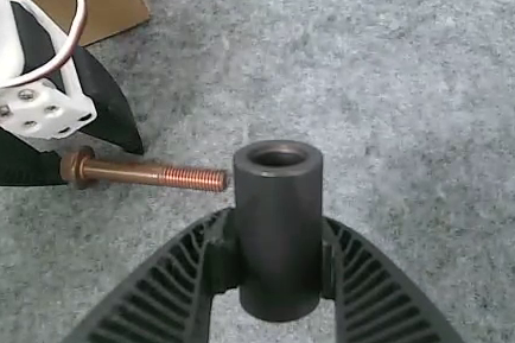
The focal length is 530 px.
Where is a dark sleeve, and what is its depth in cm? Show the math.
Pixel: (278, 210)
Edges: (278, 140), (278, 321)
Apparent span = 321 - 140 = 181 px
Real span ≈ 4.3 cm
Depth = focal length * real span / apparent span = 530 * 4.3 / 181 = 12.6 cm
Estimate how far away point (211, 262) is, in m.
0.116
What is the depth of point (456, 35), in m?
0.273
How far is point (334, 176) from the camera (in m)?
0.246
